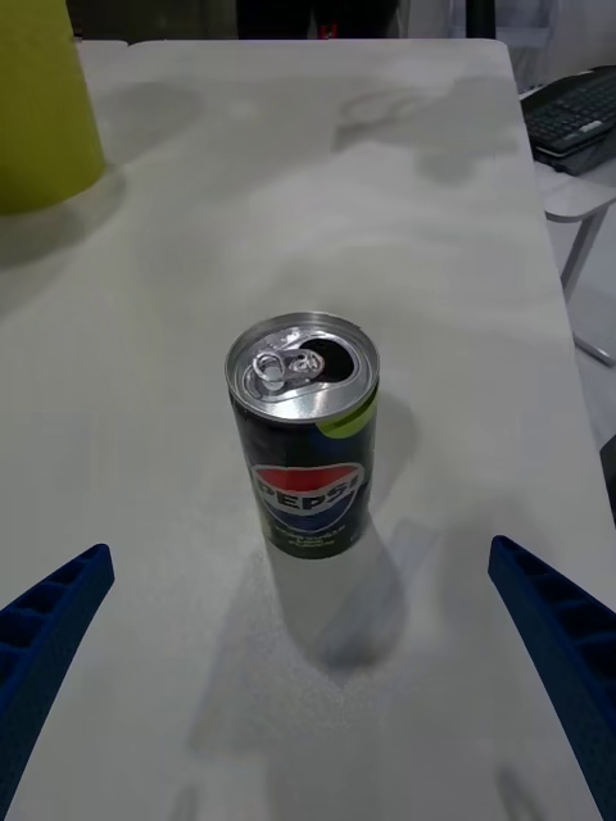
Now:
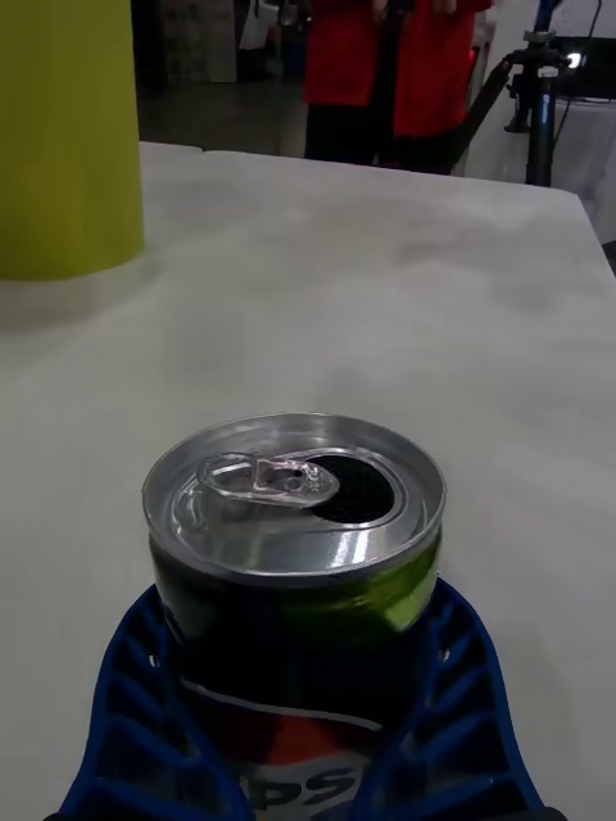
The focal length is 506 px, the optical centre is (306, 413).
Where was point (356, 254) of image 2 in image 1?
[297, 145]
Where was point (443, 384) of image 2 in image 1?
[374, 255]
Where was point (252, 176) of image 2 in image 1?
[188, 69]
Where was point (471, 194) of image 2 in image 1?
[404, 59]
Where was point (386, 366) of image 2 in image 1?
[329, 246]
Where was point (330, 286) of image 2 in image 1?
[277, 181]
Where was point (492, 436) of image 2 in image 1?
[411, 291]
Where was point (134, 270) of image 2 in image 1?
[103, 190]
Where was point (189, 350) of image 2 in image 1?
[168, 257]
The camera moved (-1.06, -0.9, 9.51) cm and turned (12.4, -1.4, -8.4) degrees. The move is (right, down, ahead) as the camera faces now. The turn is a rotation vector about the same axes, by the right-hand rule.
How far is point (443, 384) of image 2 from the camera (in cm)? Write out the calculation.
Same point in image 1: (374, 255)
Lens distortion: small
With the camera's turn undone = (374, 255) rotated by (-12.4, 1.4, 8.4) degrees = (397, 380)
Parallax in x = 397 − 443 = -46 px
Pixels from centre = 397 − 306 = 91 px
Depth = (focal length × move right − pixels from centre × move ahead) / parallax = (506 × (-1.06) − 91 × 9.51) / (-46) = (-536.36 − 865.41) / (-46) = -1401.77 / (-46) = 30.5 cm
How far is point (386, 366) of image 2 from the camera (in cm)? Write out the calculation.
Same point in image 1: (329, 246)
Lens distortion: small
With the camera's turn undone = (329, 246) rotated by (-12.4, 1.4, 8.4) degrees = (355, 366)
Parallax in x = 355 − 386 = -31 px
Pixels from centre = 355 − 306 = 49 px
Depth = (focal length × move right − pixels from centre × move ahead) / parallax = (506 × (-1.06) − 49 × 9.51) / (-31) = (-536.36 − 465.99) / (-31) = -1002.35 / (-31) = 32.3 cm
